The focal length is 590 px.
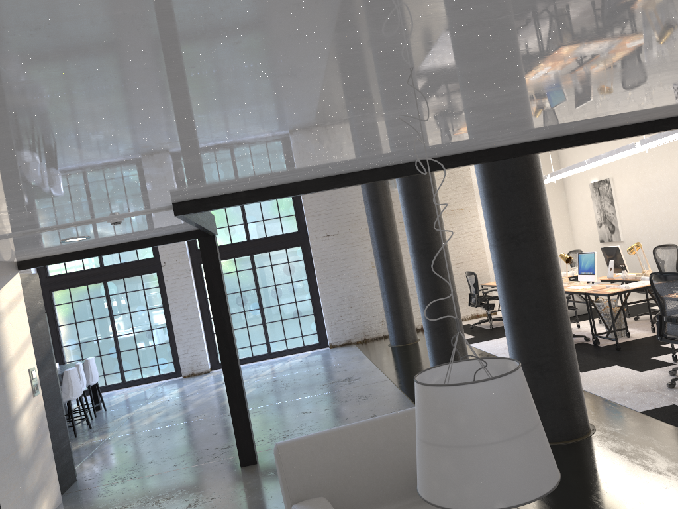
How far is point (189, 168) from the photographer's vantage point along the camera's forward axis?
8.83ft

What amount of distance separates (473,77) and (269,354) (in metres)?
10.7

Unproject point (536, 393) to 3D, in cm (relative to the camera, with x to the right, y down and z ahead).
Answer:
(159, 104, 471)

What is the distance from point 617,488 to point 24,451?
460cm

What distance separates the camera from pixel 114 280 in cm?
1197

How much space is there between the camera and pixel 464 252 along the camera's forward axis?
12.4 meters

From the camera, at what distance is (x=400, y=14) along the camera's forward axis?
139 centimetres

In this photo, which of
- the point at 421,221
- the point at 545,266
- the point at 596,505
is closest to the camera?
the point at 596,505

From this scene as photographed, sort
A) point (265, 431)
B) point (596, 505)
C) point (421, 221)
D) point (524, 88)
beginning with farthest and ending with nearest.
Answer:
point (421, 221)
point (265, 431)
point (596, 505)
point (524, 88)

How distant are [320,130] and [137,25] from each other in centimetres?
128

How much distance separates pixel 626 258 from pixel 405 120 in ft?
31.9

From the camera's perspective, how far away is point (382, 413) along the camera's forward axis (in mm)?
6487

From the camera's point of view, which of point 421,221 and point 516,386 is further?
point 421,221

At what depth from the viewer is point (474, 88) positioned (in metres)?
2.21

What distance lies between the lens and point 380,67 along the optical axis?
1.76 metres

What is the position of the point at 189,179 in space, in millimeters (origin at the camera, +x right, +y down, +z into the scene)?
(-762, -425, 2984)

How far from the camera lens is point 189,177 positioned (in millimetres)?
2913

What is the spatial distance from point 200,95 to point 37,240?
3.10 m

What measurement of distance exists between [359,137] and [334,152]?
10.7 inches

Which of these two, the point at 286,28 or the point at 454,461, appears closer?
the point at 286,28

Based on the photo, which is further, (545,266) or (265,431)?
(265,431)

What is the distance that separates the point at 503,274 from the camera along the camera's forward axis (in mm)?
4788

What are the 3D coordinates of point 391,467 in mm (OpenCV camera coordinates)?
(294, 1139, 3281)
